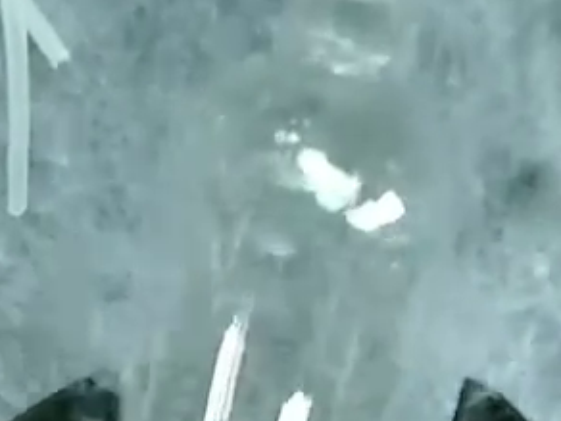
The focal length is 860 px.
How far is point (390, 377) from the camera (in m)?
0.15
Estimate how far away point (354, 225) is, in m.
0.14
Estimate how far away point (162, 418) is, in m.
0.15
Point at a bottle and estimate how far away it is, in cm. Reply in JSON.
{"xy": [260, 391], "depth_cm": 14.6}
